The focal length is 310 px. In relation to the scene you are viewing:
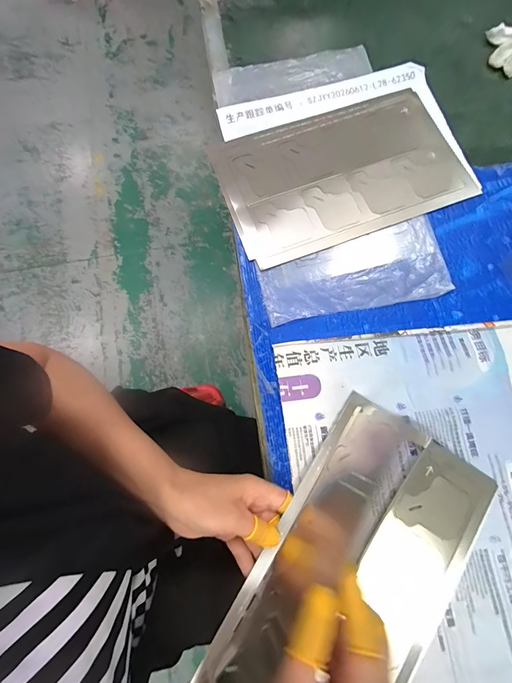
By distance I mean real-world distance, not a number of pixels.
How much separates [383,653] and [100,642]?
181 mm

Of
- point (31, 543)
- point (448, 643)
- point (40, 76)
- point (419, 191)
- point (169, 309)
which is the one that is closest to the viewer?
point (31, 543)

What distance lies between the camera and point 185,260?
4.018 feet

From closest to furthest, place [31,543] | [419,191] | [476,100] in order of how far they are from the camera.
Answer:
1. [31,543]
2. [419,191]
3. [476,100]

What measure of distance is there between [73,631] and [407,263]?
16.98 inches

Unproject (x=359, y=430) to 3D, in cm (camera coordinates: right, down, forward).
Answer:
(10.8, 9.2, 32.2)

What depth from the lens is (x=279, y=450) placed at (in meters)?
0.33

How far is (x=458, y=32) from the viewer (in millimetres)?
457

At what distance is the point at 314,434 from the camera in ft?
1.08

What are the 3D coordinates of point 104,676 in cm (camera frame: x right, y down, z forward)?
(-9.0, 19.8, 18.3)

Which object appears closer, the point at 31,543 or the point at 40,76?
the point at 31,543

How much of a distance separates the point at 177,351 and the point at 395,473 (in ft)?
3.05

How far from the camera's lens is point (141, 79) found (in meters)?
1.49

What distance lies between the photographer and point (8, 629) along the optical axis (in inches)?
6.13

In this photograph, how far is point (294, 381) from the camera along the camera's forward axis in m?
0.34

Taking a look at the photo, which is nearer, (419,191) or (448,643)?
(448,643)

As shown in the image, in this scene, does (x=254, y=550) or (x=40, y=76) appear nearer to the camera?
(x=254, y=550)

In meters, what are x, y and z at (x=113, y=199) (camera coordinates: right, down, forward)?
(-0.591, -0.589, 1.290)

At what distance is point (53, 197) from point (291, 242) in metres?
1.33

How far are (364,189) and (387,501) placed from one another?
36.3 cm

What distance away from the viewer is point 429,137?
41.4 centimetres

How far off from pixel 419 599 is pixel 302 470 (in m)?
0.15

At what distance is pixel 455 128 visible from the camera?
42.5 centimetres
